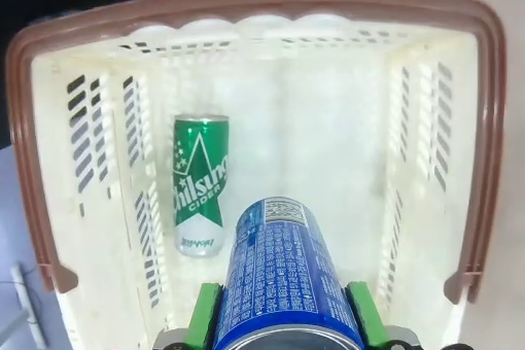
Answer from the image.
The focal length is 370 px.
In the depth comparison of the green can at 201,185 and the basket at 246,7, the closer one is the basket.
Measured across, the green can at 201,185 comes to 4.6 cm.
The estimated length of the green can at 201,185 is 13.1 cm.
